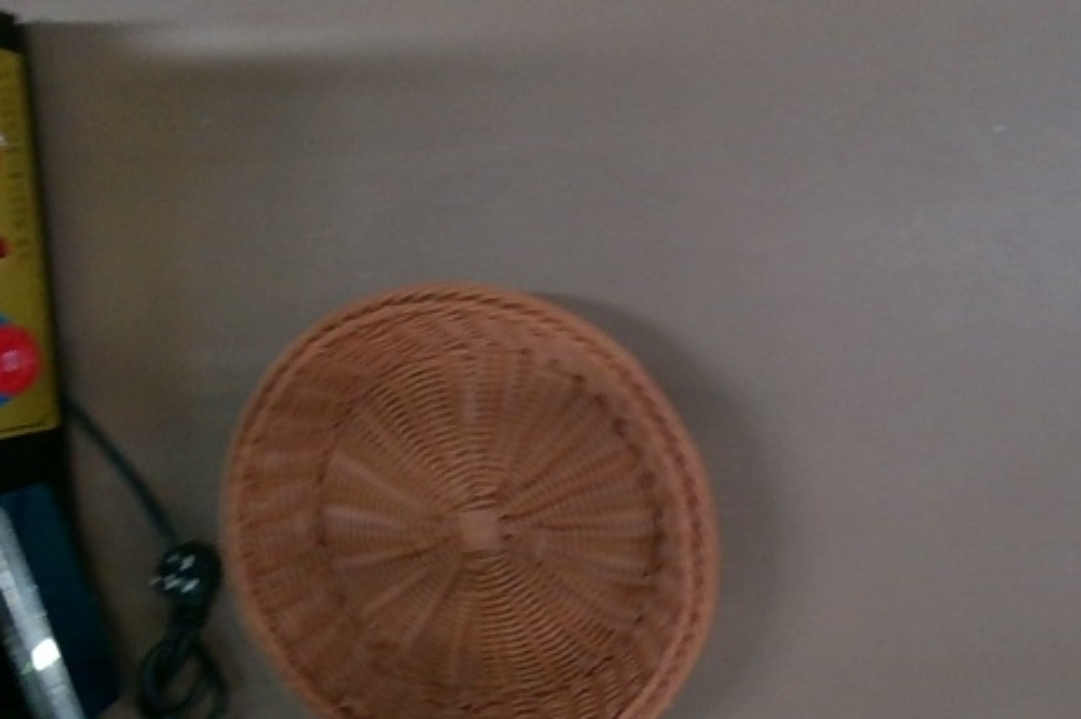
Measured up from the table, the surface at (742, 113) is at 0.0 cm.
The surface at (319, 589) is 2.4 cm above the table.
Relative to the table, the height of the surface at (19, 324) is 4.1 cm.
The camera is 51.9 cm above the table.
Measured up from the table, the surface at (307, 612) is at 3.3 cm.
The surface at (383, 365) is 2.0 cm above the table.
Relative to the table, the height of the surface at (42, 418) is 3.0 cm.
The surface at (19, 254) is 3.5 cm above the table.
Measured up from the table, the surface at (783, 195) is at 0.0 cm.
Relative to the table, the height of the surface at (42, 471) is 3.4 cm.
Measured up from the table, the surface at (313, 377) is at 3.9 cm.
